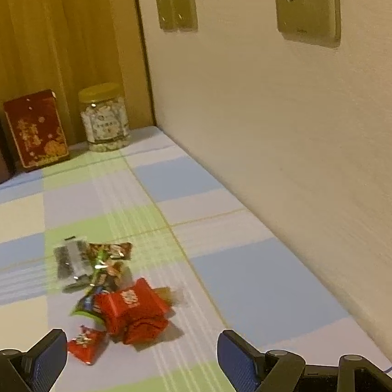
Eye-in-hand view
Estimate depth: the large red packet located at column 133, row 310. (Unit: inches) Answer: around 12.1in
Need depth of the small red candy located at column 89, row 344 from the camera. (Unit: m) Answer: around 0.285m
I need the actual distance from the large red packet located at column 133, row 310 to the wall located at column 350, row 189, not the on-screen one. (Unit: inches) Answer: around 9.2in
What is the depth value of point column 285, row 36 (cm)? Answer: around 32.2cm
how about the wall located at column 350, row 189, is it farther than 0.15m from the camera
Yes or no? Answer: yes
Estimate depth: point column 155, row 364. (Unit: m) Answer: around 0.282m
